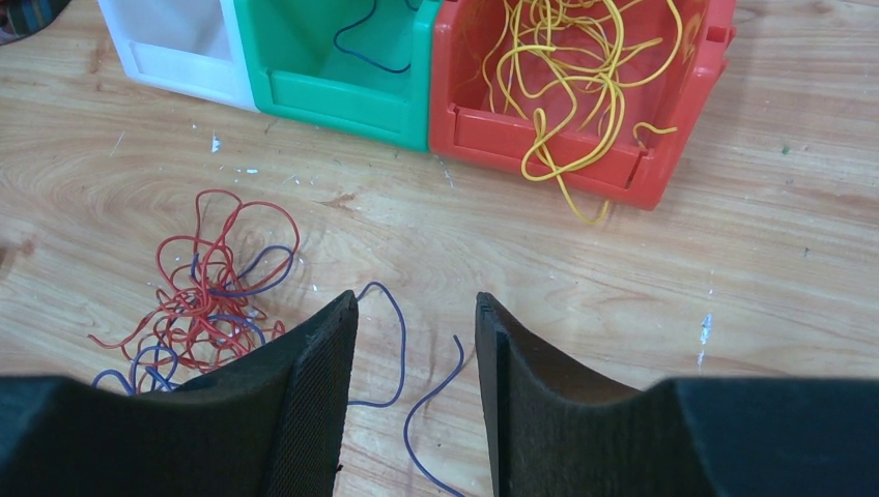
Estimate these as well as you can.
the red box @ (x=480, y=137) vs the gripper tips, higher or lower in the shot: Higher
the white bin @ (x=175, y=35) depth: 0.332 m
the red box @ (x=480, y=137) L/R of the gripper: Right
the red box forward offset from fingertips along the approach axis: 0.109 m
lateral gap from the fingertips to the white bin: Left: 0.190 m
